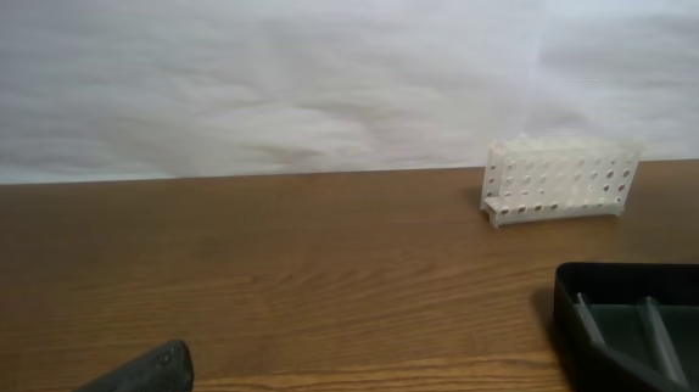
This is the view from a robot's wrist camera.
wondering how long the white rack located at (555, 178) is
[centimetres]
18.2 centimetres
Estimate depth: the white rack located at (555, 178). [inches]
18.5 inches
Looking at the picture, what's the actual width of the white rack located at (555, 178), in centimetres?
9.8 centimetres
